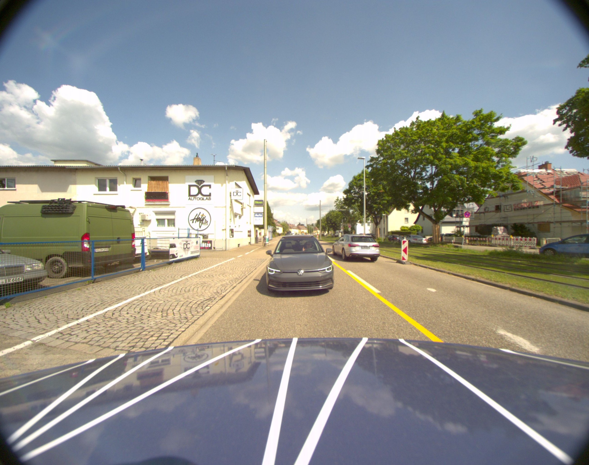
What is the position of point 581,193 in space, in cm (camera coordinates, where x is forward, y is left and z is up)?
(2223, -3072, 441)

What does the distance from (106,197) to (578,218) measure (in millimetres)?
46692

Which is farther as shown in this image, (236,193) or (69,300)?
(236,193)

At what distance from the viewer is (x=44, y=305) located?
15.4ft

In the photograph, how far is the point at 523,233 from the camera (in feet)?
82.5

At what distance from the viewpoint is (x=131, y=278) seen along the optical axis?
750 cm

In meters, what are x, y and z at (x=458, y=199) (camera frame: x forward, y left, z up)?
(22.31, -17.54, 3.76)

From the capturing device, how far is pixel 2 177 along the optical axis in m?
18.0

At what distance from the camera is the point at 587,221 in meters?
20.2

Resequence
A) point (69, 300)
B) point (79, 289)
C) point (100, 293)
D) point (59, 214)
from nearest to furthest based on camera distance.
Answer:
1. point (69, 300)
2. point (100, 293)
3. point (79, 289)
4. point (59, 214)

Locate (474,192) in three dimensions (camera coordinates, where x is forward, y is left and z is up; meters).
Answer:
(22.30, -19.31, 4.56)

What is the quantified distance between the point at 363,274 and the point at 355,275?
13.9 inches

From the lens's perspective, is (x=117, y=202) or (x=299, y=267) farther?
(x=117, y=202)

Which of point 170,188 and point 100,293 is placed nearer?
point 100,293

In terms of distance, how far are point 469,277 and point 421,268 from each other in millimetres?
2123

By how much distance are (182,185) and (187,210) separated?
2.21 meters

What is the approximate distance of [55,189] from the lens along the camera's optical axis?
18.1 meters

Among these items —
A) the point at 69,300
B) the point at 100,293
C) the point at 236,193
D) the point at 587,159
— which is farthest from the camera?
the point at 236,193

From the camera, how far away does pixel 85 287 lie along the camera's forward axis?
6.09 meters

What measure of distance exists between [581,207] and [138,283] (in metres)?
39.4

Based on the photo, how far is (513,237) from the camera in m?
22.6

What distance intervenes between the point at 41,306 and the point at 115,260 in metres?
2.24

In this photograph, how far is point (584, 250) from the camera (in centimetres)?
1102
